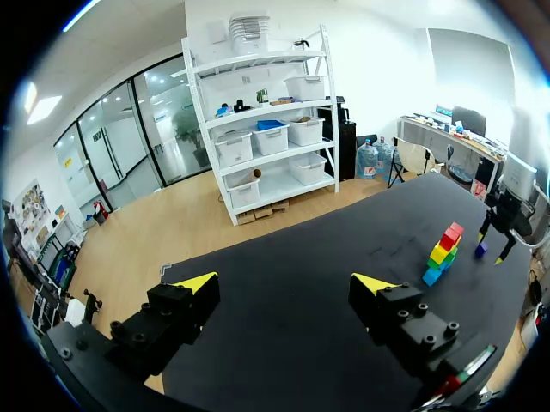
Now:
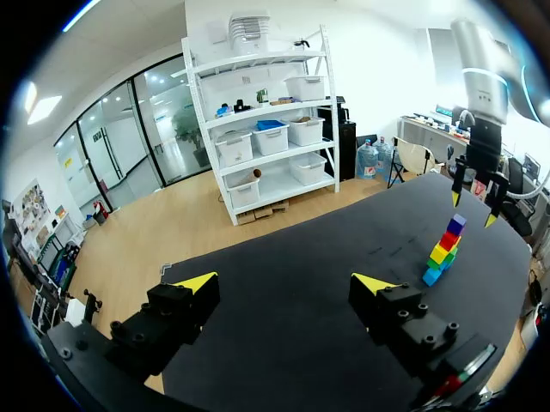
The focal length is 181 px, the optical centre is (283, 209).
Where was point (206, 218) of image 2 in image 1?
[206, 218]
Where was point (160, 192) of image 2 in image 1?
[160, 192]
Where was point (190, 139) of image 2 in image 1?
[190, 139]
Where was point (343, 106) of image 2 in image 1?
[343, 105]
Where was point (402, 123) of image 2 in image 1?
[402, 123]
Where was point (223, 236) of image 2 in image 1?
[223, 236]
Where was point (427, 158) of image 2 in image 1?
[427, 158]
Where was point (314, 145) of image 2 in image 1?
[314, 145]
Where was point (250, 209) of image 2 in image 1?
[250, 208]
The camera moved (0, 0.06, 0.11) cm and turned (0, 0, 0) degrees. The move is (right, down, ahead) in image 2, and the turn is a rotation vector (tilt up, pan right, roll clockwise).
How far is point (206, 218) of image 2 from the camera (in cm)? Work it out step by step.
Match in image 1: (206, 218)
Lens distortion: small
With the camera's turn undone = (206, 218) rotated by (0, 0, 0) degrees = (206, 218)
Disparity in x = 206 - 206 = 0 px, too small to triangulate
Estimated depth ≈ 182.7 cm
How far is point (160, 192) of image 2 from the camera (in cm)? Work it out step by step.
Match in image 1: (160, 192)
Lens distortion: too large to triangulate
Estimated depth ≈ 256.6 cm
